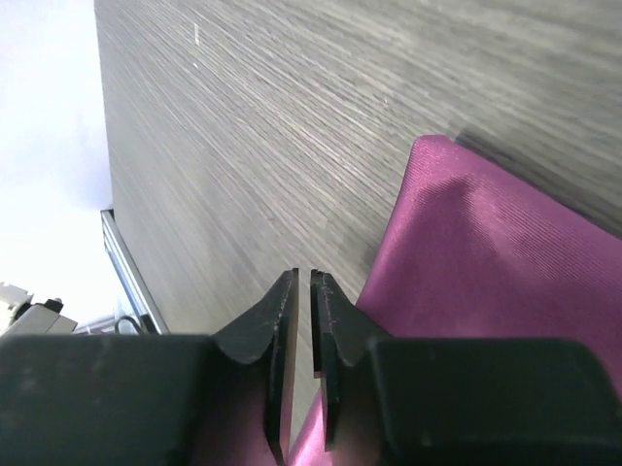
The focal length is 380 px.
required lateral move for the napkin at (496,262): Right
